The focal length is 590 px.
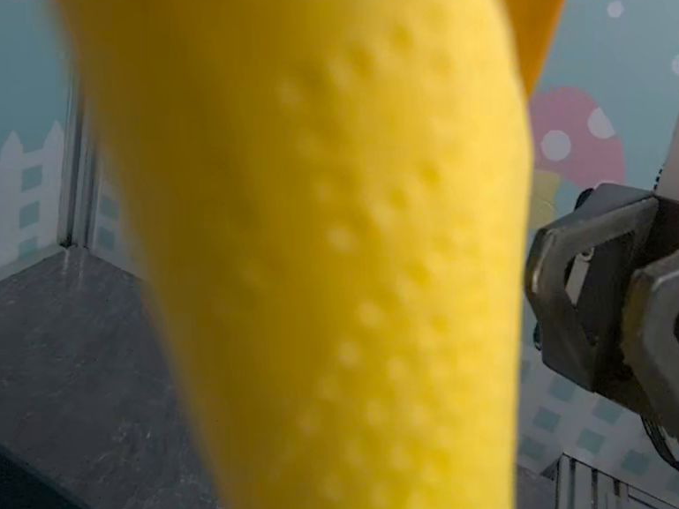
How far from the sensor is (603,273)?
18.5 centimetres

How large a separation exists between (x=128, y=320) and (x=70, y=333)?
6.2cm

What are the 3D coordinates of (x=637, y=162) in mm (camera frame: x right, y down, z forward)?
(320, -92, 587)

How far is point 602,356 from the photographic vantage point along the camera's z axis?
0.18m

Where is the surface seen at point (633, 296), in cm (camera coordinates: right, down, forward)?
(6.7, 0.9, 12.7)

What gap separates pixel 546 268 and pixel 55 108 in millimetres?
789

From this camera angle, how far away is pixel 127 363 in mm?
722

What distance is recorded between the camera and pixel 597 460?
2.411ft

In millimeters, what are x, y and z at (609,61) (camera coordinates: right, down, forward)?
(279, -186, 562)

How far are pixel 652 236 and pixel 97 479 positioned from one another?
0.55 m

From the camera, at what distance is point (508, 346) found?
62 millimetres

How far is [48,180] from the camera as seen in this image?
842 millimetres

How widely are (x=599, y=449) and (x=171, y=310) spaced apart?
0.79m

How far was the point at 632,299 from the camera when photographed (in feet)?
0.41

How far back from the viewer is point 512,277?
6.1 cm

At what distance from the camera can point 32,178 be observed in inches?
32.20
